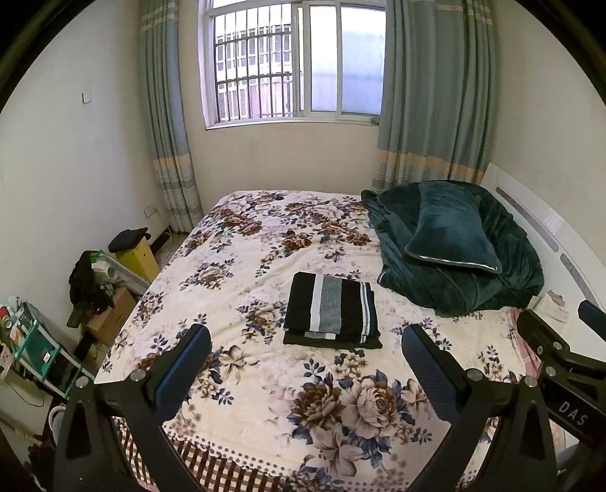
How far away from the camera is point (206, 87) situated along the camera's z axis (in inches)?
53.84

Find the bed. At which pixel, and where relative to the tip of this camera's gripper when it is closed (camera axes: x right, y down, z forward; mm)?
(235, 273), offset (-285, 39, 780)

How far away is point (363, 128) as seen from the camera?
52.93 inches

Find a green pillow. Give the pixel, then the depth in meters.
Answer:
(451,230), 0.749 meters

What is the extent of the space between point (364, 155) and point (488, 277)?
3.710ft

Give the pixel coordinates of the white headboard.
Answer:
(538, 219)

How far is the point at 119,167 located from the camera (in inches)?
49.27

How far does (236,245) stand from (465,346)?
41.42 inches

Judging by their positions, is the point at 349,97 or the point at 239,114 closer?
the point at 349,97

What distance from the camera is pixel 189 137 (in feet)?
5.046

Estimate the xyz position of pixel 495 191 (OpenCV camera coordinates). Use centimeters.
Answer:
(124.0, -41.3, 111.0)

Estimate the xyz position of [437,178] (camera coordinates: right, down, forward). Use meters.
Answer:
(0.931, -0.539, 1.402)

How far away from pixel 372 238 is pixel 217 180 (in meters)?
1.349

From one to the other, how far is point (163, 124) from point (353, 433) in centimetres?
206.5

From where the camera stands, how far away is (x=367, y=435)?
17.55 inches

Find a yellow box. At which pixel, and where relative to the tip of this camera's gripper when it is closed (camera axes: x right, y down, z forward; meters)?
[138, 259], offset (-1.144, -0.005, 1.167)

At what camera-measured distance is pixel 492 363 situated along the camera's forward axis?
21.81 inches

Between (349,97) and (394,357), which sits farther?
(349,97)

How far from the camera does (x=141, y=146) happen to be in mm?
1410

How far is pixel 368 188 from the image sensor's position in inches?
62.71

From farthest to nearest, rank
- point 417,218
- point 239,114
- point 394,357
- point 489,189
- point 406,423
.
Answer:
point 239,114, point 489,189, point 417,218, point 394,357, point 406,423
